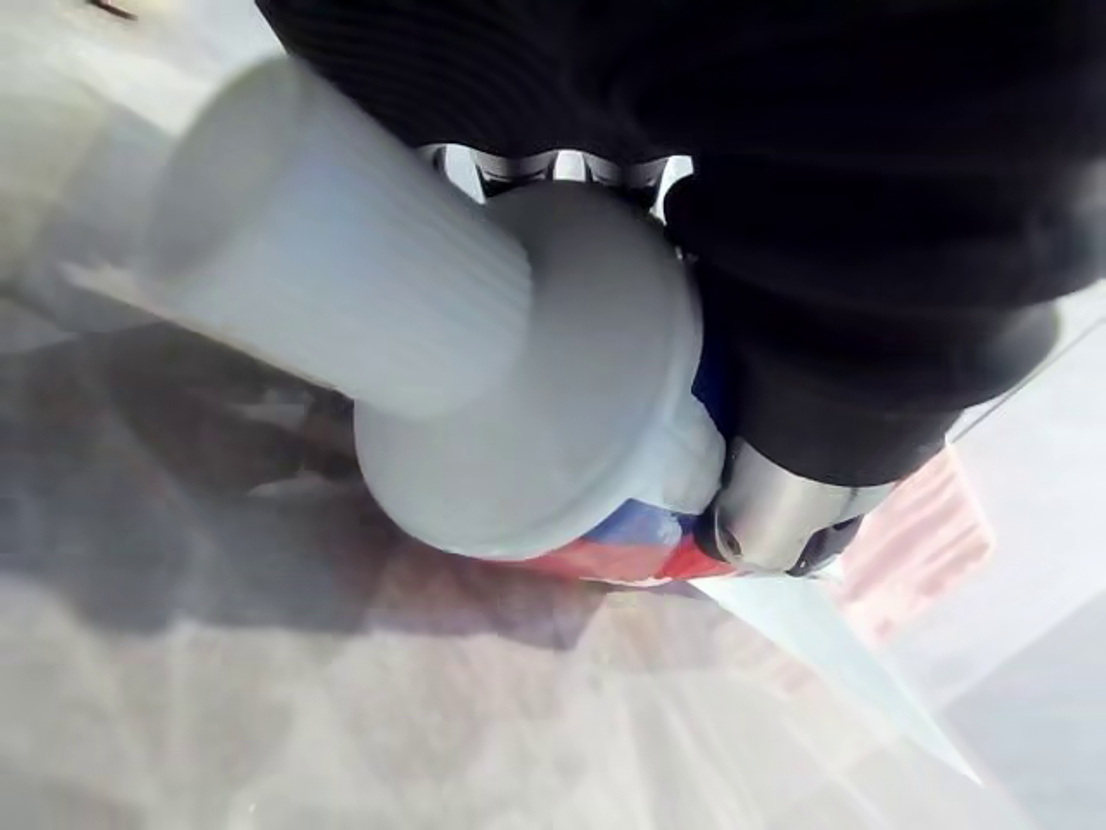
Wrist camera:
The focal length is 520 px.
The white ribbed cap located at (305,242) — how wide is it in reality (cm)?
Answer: My estimate is 1.7 centimeters.
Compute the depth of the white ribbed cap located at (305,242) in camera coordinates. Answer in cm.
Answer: I'd say 3.0 centimeters.
